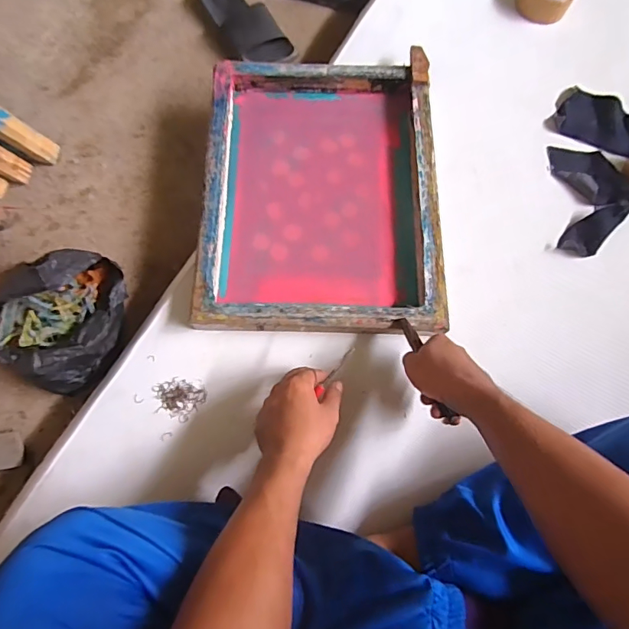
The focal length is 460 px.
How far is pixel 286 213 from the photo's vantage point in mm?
707

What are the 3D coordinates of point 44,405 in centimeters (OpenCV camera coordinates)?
(-40.4, 13.6, 67.5)

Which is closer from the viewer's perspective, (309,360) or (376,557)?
(376,557)

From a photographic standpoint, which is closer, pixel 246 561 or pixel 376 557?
pixel 246 561

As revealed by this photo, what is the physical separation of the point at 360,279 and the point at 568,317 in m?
0.305

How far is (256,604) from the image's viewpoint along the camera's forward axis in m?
0.372

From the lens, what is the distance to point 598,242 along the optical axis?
27.87 inches

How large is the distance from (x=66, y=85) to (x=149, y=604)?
88.9cm

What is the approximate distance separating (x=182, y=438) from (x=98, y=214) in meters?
0.416

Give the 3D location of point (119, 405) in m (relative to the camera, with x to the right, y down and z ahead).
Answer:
(-0.265, 0.122, 0.618)

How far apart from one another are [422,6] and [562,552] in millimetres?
875

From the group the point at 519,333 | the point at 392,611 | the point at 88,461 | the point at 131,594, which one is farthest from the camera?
the point at 519,333

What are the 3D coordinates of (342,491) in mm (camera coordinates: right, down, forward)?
(34, 222, 590)

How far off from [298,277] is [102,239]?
1.121 ft

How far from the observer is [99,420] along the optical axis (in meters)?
0.611

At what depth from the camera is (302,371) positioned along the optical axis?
0.561m

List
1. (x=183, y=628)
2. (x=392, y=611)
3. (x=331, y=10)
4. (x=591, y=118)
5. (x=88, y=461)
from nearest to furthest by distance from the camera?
1. (x=183, y=628)
2. (x=392, y=611)
3. (x=88, y=461)
4. (x=591, y=118)
5. (x=331, y=10)

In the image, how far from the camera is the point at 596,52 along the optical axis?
820 mm

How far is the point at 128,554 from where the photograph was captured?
1.349 feet

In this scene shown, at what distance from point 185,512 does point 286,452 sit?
0.434ft

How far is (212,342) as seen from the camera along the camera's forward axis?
25.44 inches

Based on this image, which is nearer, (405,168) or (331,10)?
(405,168)

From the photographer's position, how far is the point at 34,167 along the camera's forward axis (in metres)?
0.779
